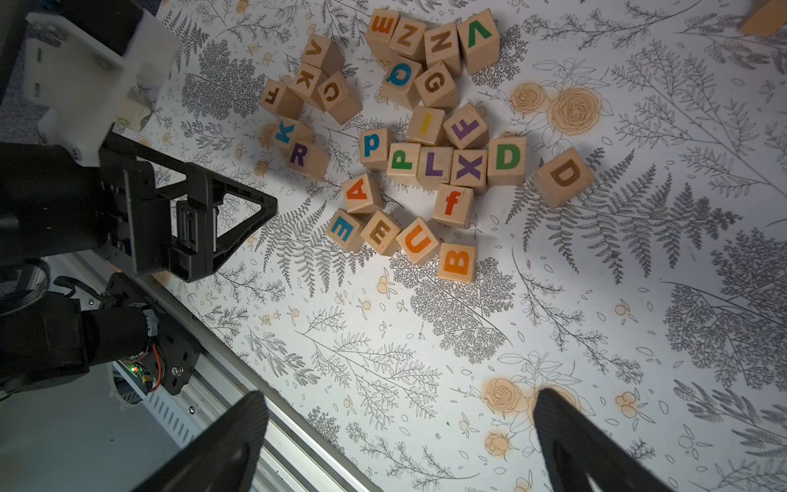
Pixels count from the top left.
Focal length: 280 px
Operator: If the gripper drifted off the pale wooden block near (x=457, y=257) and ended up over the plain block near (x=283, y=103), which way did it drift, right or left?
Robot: left
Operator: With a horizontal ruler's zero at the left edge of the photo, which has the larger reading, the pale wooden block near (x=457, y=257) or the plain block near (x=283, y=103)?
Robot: the pale wooden block
